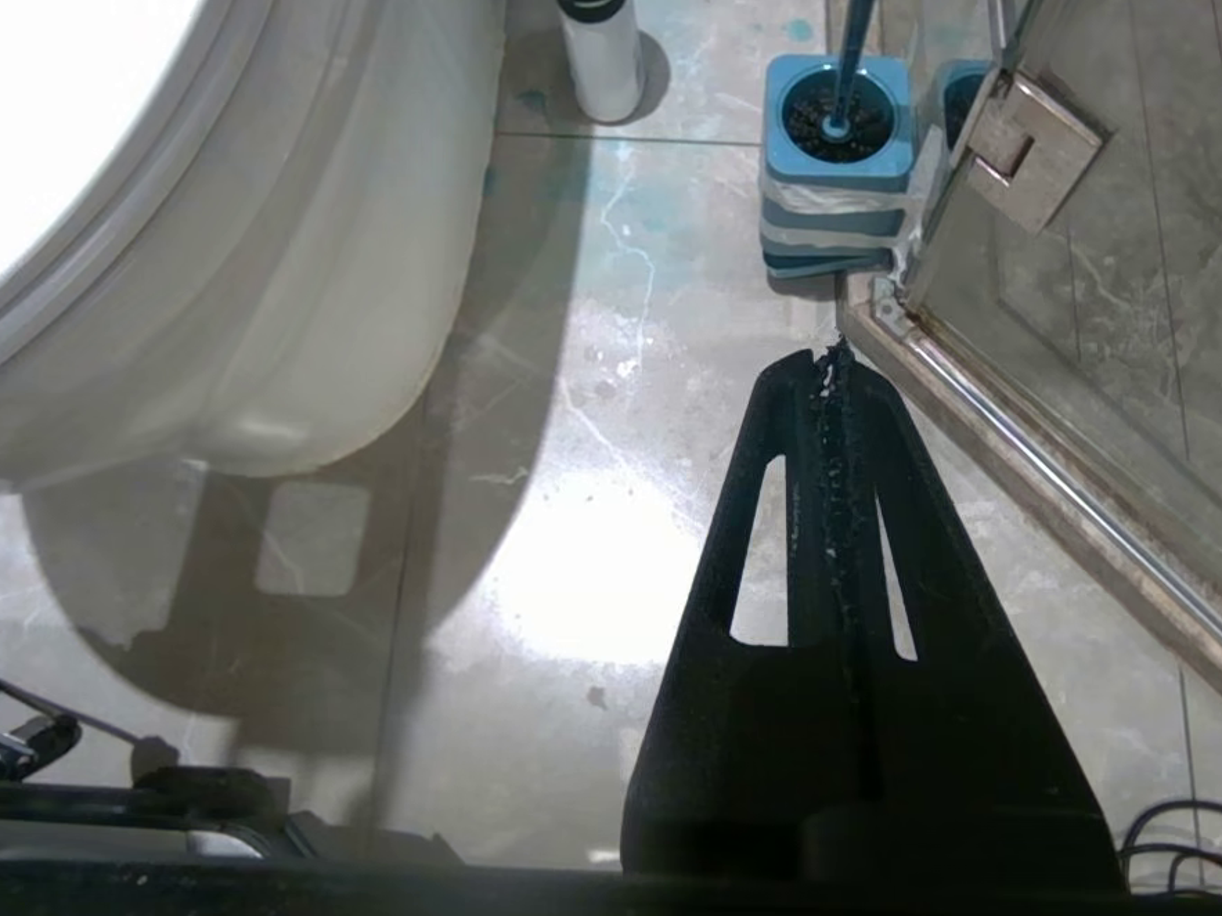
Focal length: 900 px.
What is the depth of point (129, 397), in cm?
29.0
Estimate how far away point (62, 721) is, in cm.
51.8
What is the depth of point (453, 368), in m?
0.709
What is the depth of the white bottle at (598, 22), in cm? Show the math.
Actual size ≈ 5.3 cm
Endpoints: (564, 27), (633, 17)
Apparent size = √((633 − 564)² + (27 − 17)²) = 70 px
Depth = focal length × actual size / apparent size = 900 × 5.3 / 70 = 68.1 cm
